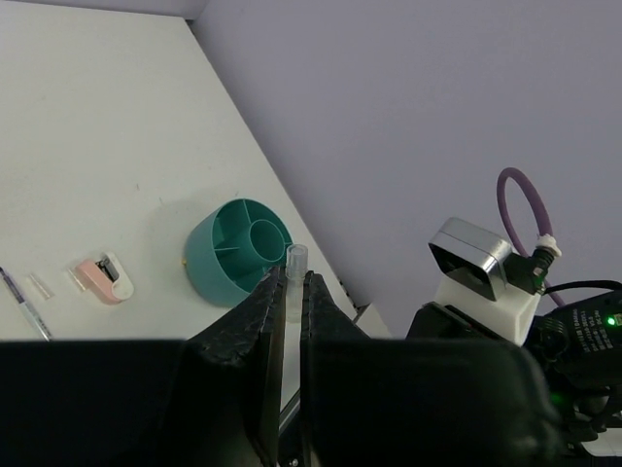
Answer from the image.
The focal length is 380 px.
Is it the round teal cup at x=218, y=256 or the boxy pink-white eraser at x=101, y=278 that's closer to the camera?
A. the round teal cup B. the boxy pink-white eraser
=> B
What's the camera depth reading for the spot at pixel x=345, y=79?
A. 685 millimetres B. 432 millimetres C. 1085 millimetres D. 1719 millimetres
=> A
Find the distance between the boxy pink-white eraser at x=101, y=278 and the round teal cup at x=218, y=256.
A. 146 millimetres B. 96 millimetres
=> A
